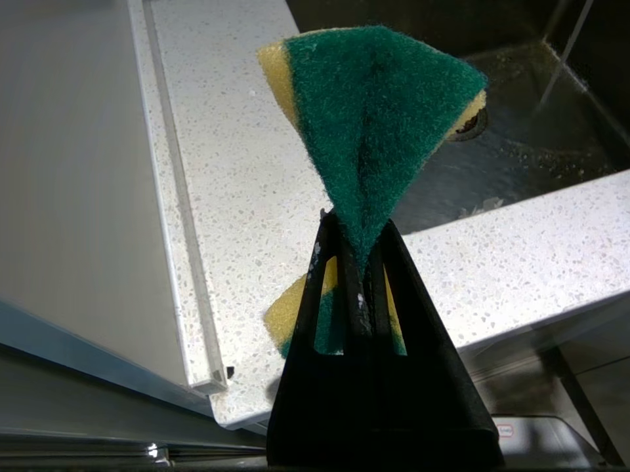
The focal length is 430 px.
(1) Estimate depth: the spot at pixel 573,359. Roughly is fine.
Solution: Approx. 93 cm
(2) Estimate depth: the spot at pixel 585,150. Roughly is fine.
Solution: Approx. 68 cm
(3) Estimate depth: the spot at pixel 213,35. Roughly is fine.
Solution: Approx. 50 cm
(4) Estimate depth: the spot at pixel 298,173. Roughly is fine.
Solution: Approx. 39 cm
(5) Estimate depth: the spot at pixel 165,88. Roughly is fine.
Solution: Approx. 46 cm
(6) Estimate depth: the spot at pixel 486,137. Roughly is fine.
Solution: Approx. 70 cm
